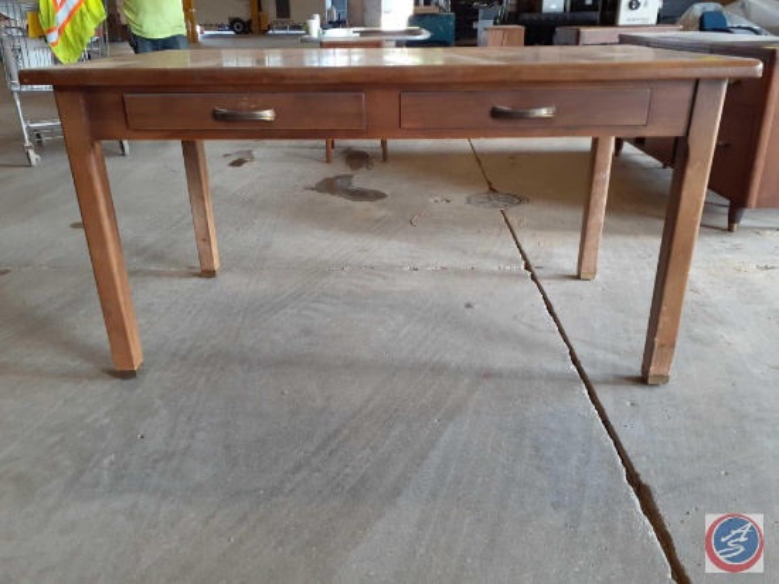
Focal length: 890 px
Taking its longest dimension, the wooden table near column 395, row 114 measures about 5 ft.
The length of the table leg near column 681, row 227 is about 2 ft.
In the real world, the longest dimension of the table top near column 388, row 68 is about 5 ft.
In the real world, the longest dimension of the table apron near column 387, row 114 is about 4 ft.
